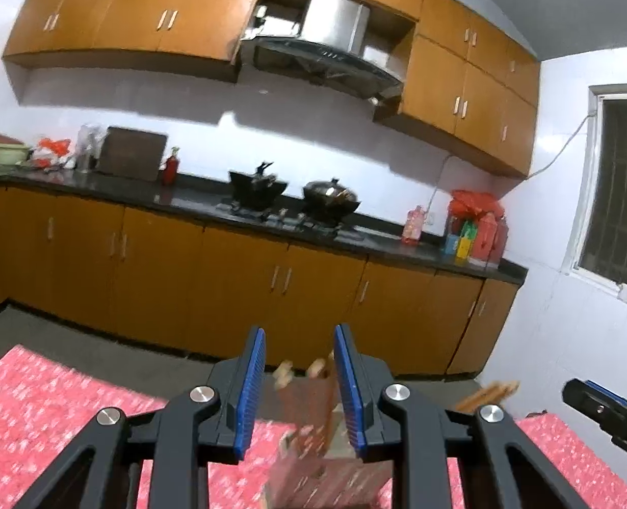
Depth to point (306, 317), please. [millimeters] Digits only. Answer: 1486
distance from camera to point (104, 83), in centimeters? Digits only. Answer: 143.7
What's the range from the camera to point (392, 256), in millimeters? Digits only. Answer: 1487
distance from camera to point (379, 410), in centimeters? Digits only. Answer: 7.6
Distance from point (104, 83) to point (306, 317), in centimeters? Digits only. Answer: 187.7
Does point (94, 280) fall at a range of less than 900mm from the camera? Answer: no
